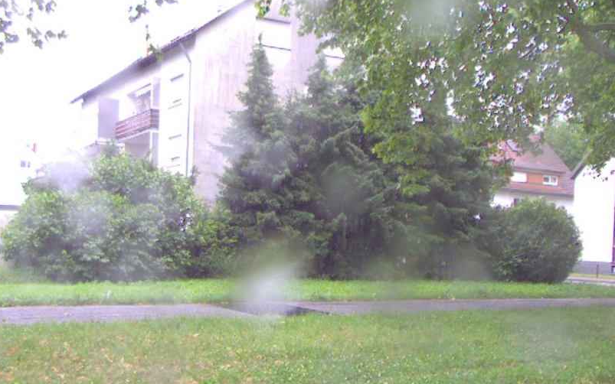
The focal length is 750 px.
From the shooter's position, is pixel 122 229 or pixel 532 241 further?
pixel 532 241

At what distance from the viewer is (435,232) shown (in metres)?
33.4

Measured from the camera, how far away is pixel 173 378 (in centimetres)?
685

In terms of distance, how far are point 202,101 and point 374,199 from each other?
359 inches

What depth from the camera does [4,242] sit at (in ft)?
82.5

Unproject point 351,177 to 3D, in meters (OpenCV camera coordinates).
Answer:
(1.71, -0.57, 31.06)

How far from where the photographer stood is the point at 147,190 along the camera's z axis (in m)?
25.9

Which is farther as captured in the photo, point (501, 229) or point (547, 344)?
point (501, 229)

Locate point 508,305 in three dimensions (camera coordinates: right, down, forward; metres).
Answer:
(4.03, 2.23, 15.58)

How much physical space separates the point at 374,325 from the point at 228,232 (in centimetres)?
1846

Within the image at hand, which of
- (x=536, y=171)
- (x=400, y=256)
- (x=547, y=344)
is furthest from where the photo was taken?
(x=536, y=171)

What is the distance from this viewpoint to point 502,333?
1151cm

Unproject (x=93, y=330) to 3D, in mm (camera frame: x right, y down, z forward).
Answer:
(-2789, 1722, 9484)

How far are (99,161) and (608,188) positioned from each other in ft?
142

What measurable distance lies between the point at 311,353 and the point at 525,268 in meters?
29.3

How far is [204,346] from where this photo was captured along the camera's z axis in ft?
28.2

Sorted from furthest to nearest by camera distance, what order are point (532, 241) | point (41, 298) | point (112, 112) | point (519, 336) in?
point (112, 112) > point (532, 241) > point (41, 298) > point (519, 336)

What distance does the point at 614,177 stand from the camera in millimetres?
57639

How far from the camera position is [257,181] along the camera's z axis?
1201 inches

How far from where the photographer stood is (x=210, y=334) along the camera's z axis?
9664mm

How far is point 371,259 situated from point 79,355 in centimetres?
2498

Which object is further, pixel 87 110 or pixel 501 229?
pixel 87 110

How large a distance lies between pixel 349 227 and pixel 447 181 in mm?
6153
